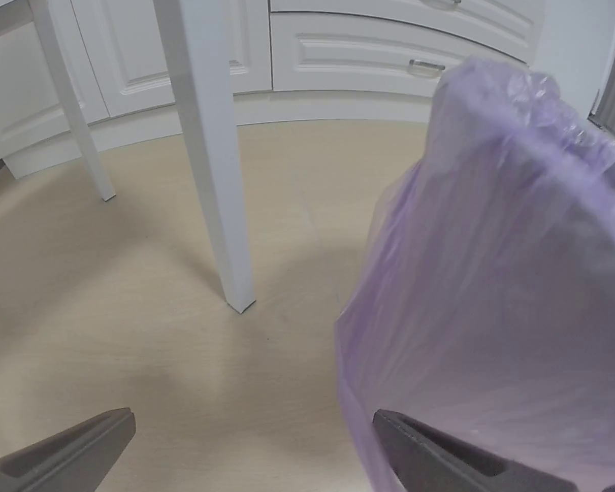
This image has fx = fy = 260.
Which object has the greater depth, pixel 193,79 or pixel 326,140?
pixel 326,140

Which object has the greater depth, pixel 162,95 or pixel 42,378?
pixel 162,95

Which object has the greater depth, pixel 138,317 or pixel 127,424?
pixel 138,317

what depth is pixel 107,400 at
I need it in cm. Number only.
19

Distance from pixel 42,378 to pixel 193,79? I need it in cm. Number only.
35

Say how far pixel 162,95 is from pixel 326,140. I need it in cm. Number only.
40

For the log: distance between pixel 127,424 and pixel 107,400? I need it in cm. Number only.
20

